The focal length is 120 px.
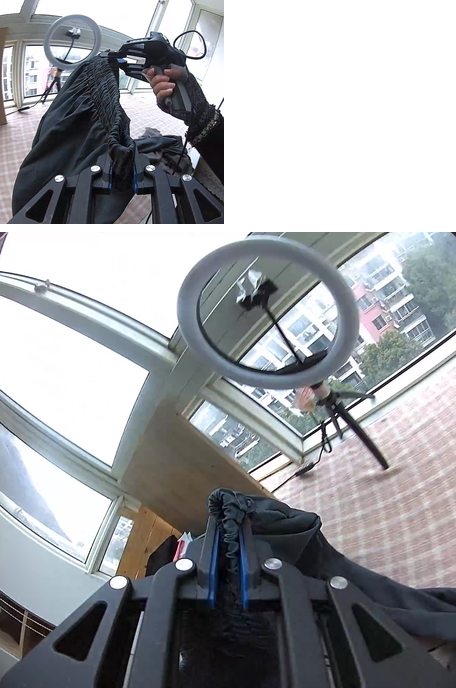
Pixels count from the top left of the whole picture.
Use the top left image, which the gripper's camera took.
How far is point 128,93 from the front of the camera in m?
1.027

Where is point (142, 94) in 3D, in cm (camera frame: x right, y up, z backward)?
(29.7, 17.8, -113.4)

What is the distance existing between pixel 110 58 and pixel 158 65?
0.094 meters

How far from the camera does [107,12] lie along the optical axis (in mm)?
545

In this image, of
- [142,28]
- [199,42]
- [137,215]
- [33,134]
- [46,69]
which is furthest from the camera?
[199,42]

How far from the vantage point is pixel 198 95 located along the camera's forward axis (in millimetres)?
139

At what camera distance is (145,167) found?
75mm

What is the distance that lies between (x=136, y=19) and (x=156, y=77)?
81.6cm

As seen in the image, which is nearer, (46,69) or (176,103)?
(176,103)

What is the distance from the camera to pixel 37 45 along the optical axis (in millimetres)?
429

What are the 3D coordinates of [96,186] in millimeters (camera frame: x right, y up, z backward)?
(-11, -46, -63)

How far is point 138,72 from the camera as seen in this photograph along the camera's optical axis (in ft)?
0.810

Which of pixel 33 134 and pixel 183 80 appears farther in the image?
pixel 33 134

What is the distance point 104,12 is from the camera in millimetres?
536

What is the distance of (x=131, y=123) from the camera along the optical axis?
64.0 centimetres

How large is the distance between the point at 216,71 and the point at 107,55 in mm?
1545

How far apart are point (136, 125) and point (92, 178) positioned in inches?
23.13
